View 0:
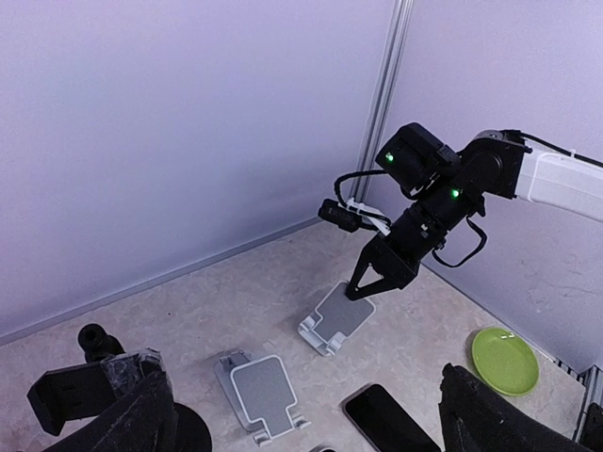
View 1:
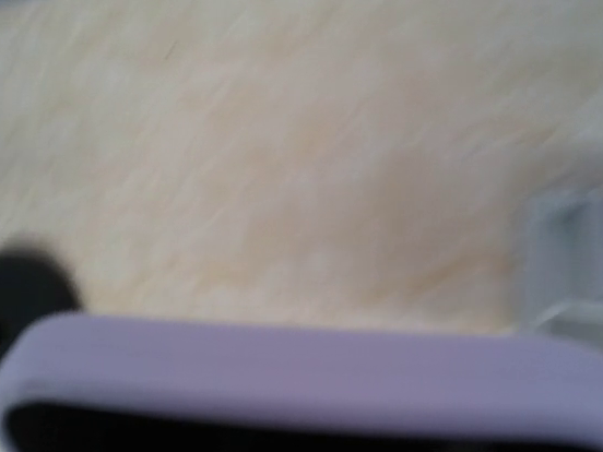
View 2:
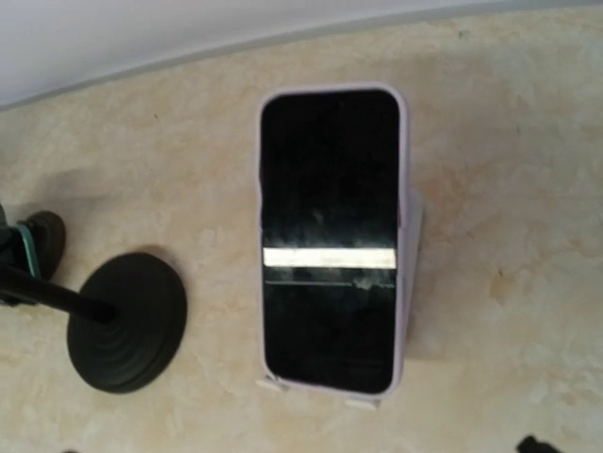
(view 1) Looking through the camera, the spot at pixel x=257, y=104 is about 0.315 metres away.
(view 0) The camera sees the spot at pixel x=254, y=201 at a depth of 0.643 metres.
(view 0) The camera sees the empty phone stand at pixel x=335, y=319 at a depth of 0.446 metres.
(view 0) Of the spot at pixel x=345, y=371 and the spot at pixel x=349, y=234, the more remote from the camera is the spot at pixel x=349, y=234.
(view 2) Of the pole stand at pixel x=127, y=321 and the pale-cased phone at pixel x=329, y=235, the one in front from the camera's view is the pale-cased phone.
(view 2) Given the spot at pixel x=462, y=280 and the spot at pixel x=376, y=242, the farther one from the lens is the spot at pixel x=462, y=280.
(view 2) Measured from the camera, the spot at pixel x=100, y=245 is 0.416 metres away.
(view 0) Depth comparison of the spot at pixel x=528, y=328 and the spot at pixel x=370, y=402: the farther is the spot at pixel x=528, y=328.
